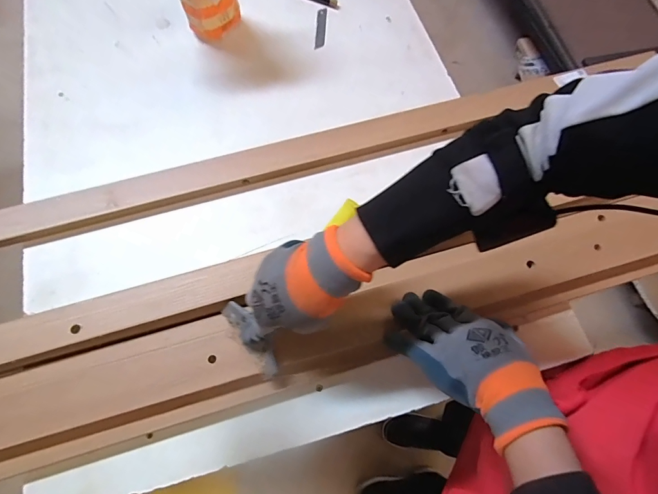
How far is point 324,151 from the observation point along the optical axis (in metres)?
0.551

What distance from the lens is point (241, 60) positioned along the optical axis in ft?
2.100

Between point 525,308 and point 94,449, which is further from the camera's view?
point 525,308

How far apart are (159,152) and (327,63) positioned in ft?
1.071

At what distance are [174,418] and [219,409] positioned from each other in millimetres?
52

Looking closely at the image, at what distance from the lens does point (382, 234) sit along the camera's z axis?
0.989ft

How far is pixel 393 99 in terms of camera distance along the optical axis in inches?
25.14

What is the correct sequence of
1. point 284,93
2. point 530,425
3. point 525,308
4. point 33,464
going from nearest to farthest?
point 530,425 → point 33,464 → point 525,308 → point 284,93

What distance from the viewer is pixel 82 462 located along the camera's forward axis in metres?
0.388

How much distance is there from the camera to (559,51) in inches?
61.38

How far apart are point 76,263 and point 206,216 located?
0.188 meters

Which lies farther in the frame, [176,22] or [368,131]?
[176,22]

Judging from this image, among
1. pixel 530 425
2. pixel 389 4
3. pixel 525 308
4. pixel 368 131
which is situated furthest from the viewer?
pixel 389 4

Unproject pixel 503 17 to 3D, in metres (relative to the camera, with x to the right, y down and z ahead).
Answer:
(0.805, -1.057, 1.748)

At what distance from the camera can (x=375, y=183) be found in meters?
0.546

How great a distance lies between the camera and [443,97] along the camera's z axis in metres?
0.630

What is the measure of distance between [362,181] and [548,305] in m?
0.304

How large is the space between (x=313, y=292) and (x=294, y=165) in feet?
0.903

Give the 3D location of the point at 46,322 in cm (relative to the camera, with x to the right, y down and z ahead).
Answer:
(-33.8, 9.0, 41.8)

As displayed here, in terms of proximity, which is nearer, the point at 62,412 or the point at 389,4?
the point at 62,412

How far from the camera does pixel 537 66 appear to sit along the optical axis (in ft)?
5.260

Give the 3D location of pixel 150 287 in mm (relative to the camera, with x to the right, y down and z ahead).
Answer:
(-221, 51, 437)
